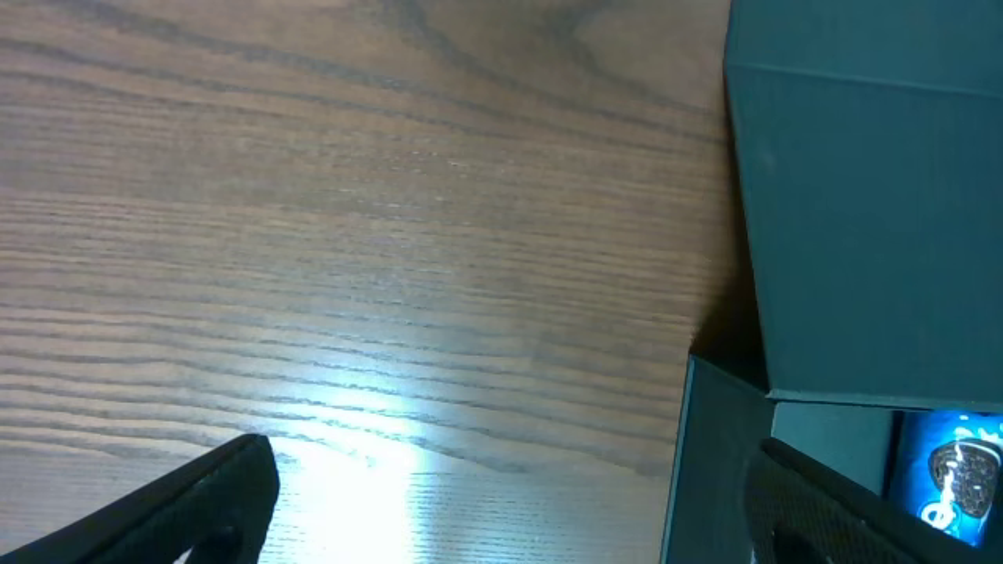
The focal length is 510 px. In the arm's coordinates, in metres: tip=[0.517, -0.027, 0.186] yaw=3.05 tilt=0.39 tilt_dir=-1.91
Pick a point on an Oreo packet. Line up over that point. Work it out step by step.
Oreo packet: pixel (945, 480)
Going straight down, the gripper lands at: (468, 314)
Offset right in the picture ≈ 0.265 m
Offset up in the picture ≈ -0.088 m
Picture right, in the arm's axes = (cos(yaw), sin(yaw)) = (cos(3.05), sin(3.05)) = (-0.996, 0.091)
Picture up, in the arm's axes = (-sin(yaw), cos(yaw)) = (-0.091, -0.996)
Move = offset right × picture right + offset up × picture up = 0.265 × (-0.996, 0.091) + (-0.088) × (-0.091, -0.996) = (-0.256, 0.112) m
Goal = tip + move = (0.517, -0.027) + (-0.256, 0.112) = (0.261, 0.085) m
Length of the move = √((-0.256)² + 0.112²) = 0.279 m
Lined up before moving (within 0.02 m)? 0.279 ≥ 0.02, so no
